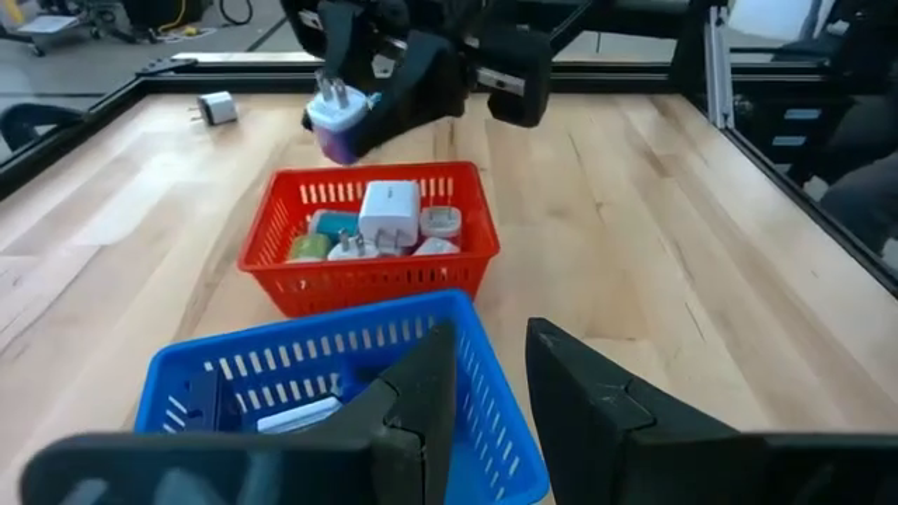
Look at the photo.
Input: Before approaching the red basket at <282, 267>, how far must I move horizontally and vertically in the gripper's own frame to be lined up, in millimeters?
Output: 110 millimetres left, 40 millimetres down.
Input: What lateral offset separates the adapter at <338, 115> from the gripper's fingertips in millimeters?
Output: 73 millimetres left.
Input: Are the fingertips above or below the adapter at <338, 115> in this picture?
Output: Below.
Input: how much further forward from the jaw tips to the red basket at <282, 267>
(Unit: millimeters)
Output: Approx. 149 millimetres.
